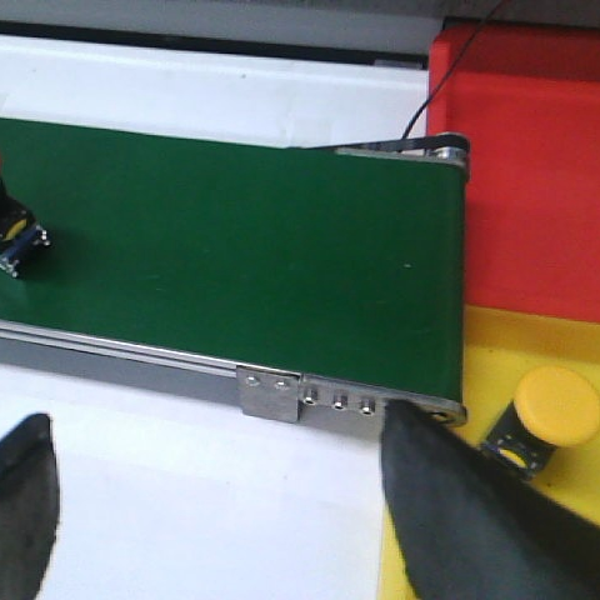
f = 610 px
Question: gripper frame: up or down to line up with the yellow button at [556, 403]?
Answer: down

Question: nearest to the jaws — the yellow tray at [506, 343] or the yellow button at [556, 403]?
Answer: the yellow button

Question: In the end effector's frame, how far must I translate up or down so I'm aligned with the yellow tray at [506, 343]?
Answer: 0.093 m down

